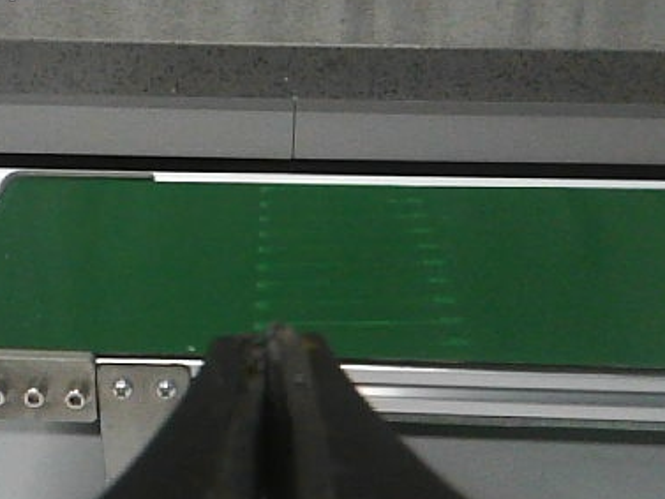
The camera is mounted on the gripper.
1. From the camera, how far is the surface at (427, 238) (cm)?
42.3 centimeters.
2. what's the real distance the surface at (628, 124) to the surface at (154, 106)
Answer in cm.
33.4 centimeters.
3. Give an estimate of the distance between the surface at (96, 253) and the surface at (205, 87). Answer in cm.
24.0 centimeters.
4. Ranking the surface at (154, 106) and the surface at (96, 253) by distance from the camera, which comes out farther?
The surface at (154, 106).
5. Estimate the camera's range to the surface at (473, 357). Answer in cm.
33.5 centimeters.
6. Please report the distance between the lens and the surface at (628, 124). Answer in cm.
62.6 centimeters.
